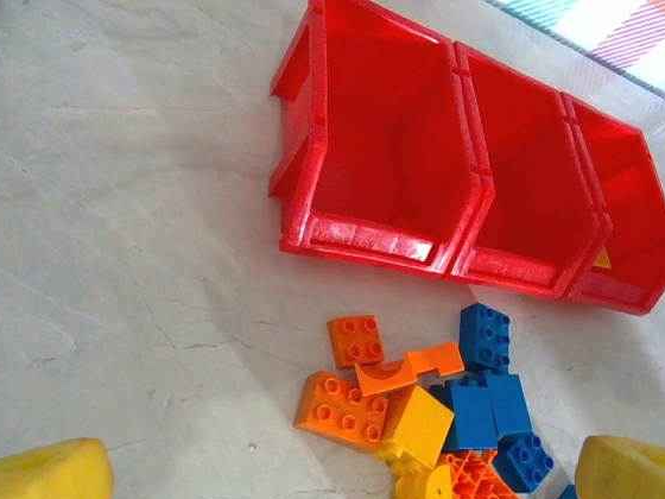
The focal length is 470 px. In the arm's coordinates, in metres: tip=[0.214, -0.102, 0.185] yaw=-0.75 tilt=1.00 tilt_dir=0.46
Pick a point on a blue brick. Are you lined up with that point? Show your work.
Blue brick: at (483, 327)
Spot straight below the gripper: (176, 493)
Offset right in the image: about 0.196 m
Offset up in the image: about 0.111 m
Image right, in the arm's axes = (cos(yaw), sin(yaw)) = (cos(-0.75), sin(-0.75)) = (0.732, -0.682)
Image up, in the arm's axes = (-sin(yaw), cos(yaw)) = (0.682, 0.732)
Move = offset right * image right + offset up * image up = 0.196 * (0.732, -0.682) + 0.111 * (0.682, 0.732) = (0.219, -0.052) m
Goal = tip + move = (0.214, -0.102) + (0.219, -0.052) = (0.433, -0.154) m
Distance to move = sqrt(0.219^2 + (-0.052)^2) = 0.225 m
Lined up (within 0.02 m)? 0.225 >= 0.02, so no
